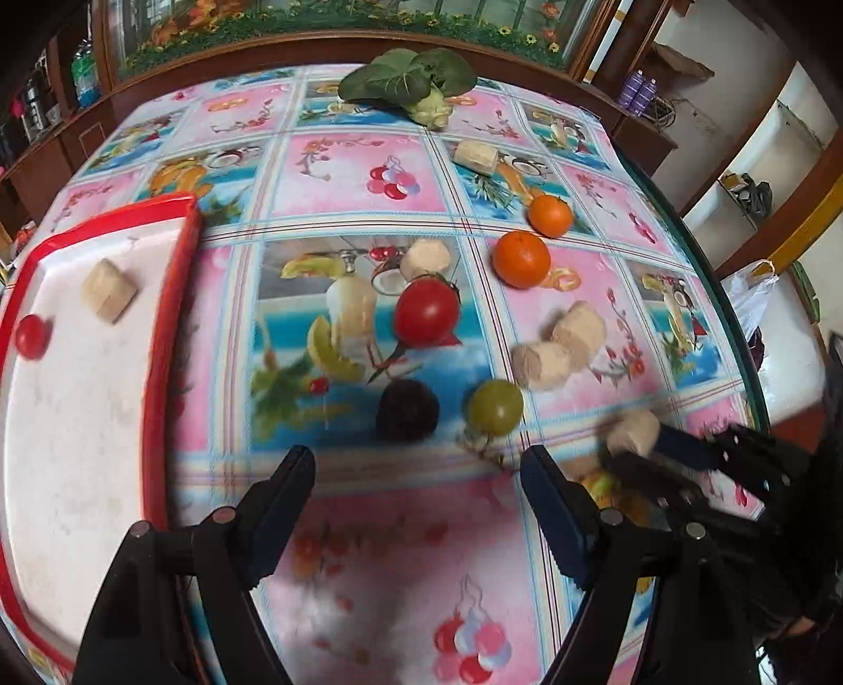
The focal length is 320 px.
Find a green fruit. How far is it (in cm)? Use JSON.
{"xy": [496, 407], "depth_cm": 13.5}
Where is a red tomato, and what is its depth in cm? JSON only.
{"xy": [427, 311], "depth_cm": 14.3}
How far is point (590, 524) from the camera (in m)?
0.068
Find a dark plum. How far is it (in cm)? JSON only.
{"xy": [407, 410], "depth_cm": 12.7}
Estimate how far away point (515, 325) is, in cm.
17.9
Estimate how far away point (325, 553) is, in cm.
11.5
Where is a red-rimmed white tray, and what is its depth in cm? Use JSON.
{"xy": [174, 316], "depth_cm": 12.6}
